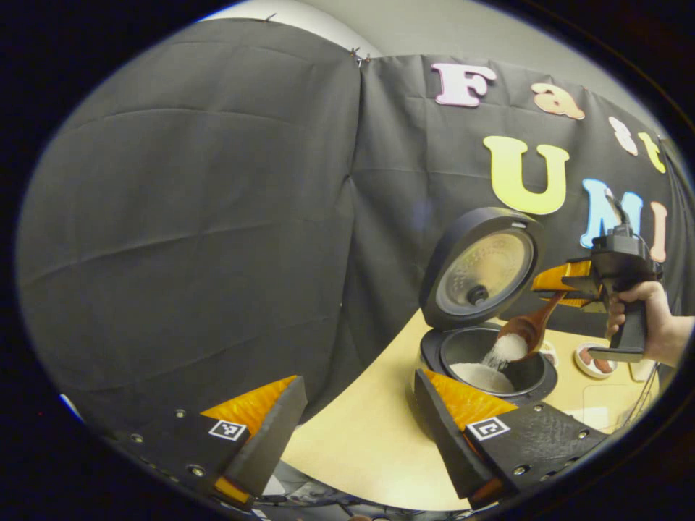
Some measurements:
Which is nearer to us in this shot, the spot at (316, 287) or the spot at (289, 383)?
spot at (289, 383)
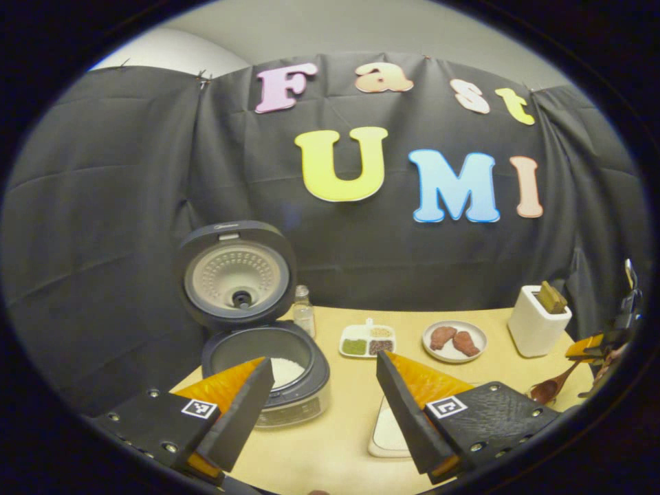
Which is nearer to us in this shot, the spot at (214, 156) or the spot at (445, 400)?
spot at (445, 400)
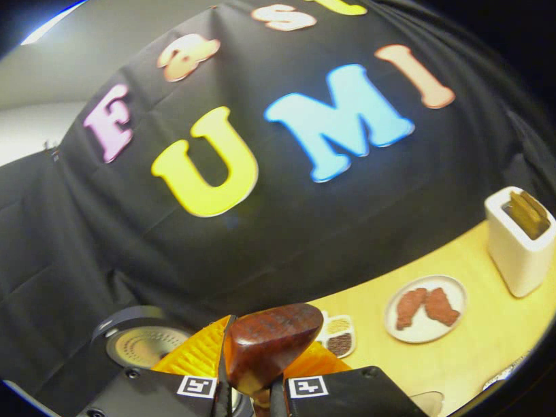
Which is nearer to us in this shot, the spot at (211, 264) or the spot at (405, 148)?
spot at (405, 148)
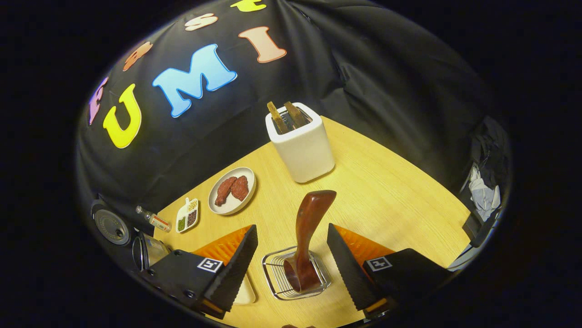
Which is nearer to us in this shot, the spot at (339, 77) or the spot at (254, 70)?
spot at (254, 70)
